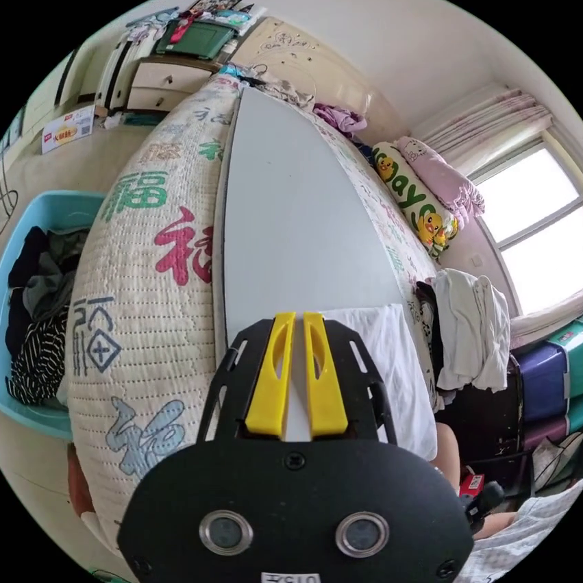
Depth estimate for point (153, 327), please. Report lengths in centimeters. 18.9 centimeters
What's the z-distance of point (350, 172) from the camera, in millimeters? 1005 millimeters
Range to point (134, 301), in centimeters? 18.8 centimeters
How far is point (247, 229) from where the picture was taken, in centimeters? 31.6 centimeters
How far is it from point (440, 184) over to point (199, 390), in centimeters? 203.7 centimeters
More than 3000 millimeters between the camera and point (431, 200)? no
